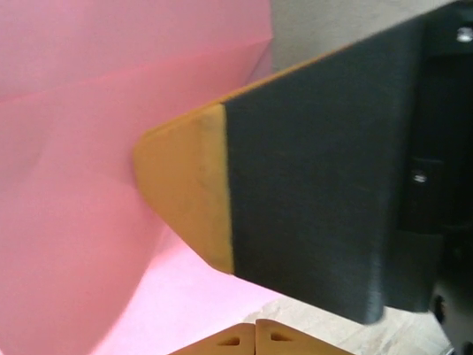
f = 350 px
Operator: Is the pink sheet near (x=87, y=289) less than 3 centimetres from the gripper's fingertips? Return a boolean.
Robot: false
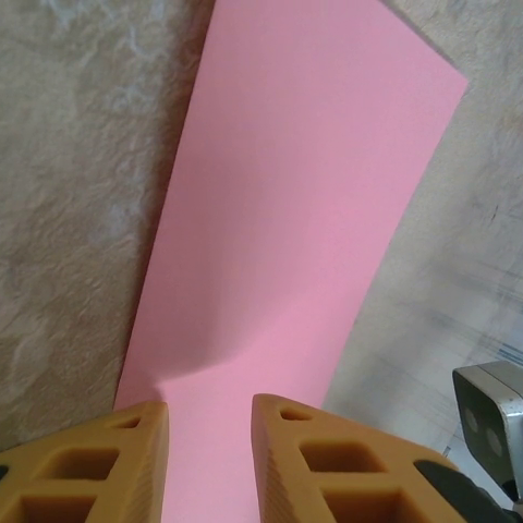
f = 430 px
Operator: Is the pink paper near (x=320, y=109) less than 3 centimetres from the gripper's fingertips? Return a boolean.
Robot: false
